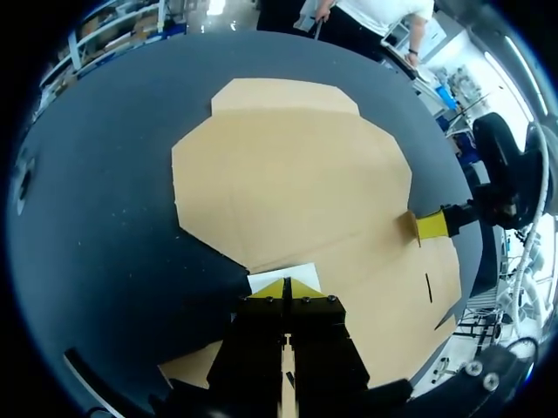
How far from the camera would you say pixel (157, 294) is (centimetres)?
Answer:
Depth: 9.2 centimetres.
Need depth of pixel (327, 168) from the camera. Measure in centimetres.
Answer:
Approximately 16.2 centimetres.
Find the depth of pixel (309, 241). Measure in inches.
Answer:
Estimated at 5.4 inches.
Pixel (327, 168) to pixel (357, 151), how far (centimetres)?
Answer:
It comes to 5.5 centimetres.
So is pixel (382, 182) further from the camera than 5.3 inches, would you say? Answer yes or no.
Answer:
Yes.
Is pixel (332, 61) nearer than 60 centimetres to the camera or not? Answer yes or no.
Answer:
Yes.
